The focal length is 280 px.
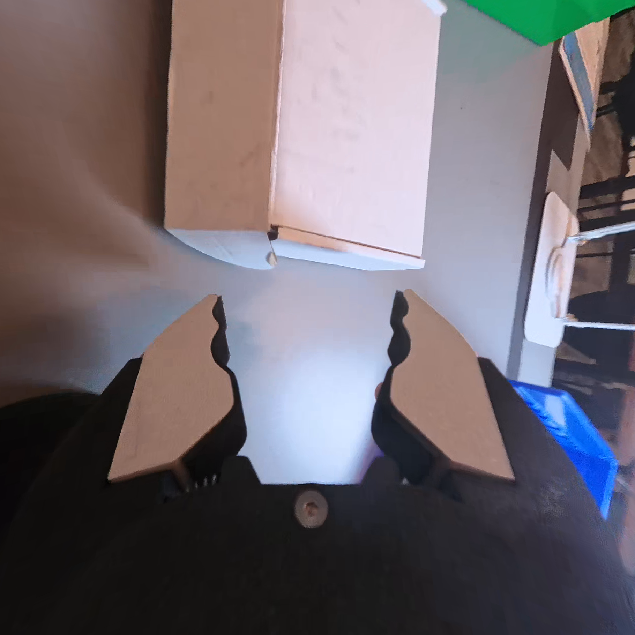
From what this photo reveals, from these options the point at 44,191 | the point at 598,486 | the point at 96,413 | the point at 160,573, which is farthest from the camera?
the point at 598,486

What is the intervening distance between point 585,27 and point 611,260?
130.2 centimetres

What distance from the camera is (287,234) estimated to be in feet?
0.391

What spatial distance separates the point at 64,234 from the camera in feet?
0.388

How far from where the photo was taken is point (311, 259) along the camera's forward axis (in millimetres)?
177

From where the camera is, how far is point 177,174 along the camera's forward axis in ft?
0.423

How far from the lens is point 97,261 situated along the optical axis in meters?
0.126

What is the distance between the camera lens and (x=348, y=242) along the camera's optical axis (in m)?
0.140

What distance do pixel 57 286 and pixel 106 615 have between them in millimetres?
128

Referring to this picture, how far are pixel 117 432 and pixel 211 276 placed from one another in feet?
0.341

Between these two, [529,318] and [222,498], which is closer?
[222,498]

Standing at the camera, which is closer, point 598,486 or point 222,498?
point 222,498

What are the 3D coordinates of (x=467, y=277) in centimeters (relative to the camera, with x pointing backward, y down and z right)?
(-31.5, -4.5, 16.5)

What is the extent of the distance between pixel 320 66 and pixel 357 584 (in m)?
0.170

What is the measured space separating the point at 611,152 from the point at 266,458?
15.811ft

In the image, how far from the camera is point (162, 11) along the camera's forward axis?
13.0cm

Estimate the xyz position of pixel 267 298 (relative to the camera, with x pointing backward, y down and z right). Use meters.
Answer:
(-0.177, -0.013, -0.032)

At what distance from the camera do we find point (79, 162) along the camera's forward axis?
11.8 cm

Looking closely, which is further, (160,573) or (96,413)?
(96,413)

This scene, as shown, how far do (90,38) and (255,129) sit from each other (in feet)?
0.280

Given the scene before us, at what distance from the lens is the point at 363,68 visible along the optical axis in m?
0.135

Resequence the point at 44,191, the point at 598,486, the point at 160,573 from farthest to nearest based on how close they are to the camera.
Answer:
the point at 598,486 > the point at 44,191 > the point at 160,573

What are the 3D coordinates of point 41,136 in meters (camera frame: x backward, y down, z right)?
(-0.111, -0.075, -0.114)
